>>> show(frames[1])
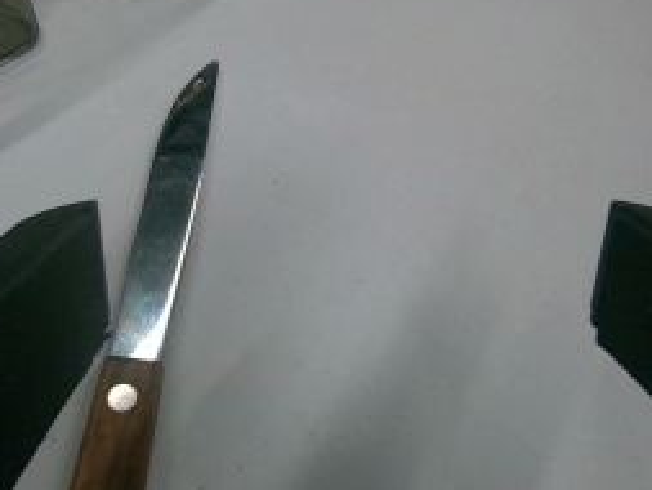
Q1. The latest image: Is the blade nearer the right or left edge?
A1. left

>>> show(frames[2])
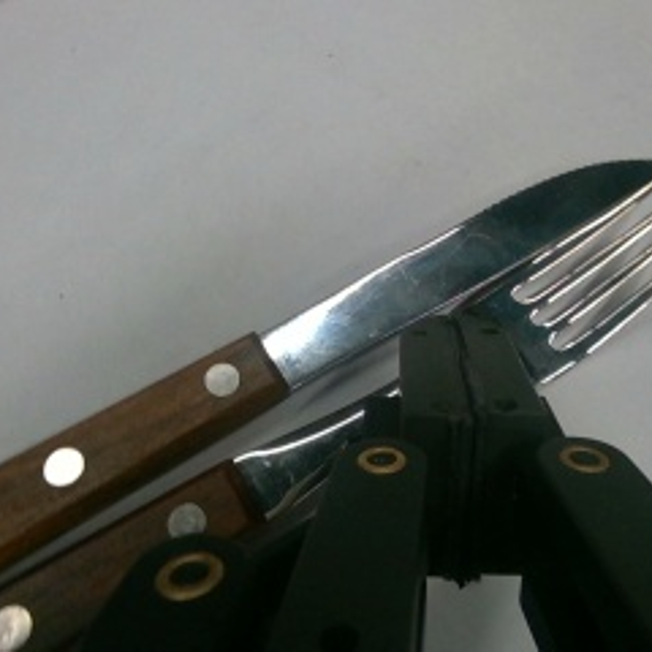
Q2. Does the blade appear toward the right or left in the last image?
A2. right

